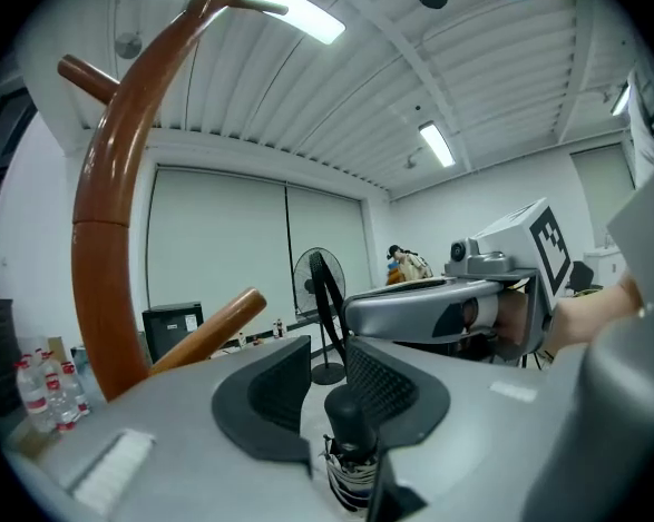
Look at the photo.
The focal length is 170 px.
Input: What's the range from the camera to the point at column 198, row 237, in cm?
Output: Roughly 158.2 centimeters.
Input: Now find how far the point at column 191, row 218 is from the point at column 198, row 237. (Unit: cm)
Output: Just about 23.7 centimeters.
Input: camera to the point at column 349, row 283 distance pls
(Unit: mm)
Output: Somewhere near 2853 millimeters.
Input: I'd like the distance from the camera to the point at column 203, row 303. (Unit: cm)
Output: Looks like 153.1 centimeters.
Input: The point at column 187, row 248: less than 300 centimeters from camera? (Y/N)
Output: Y
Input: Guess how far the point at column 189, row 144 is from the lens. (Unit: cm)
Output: The camera is 133.1 centimeters from the point at column 189, row 144.
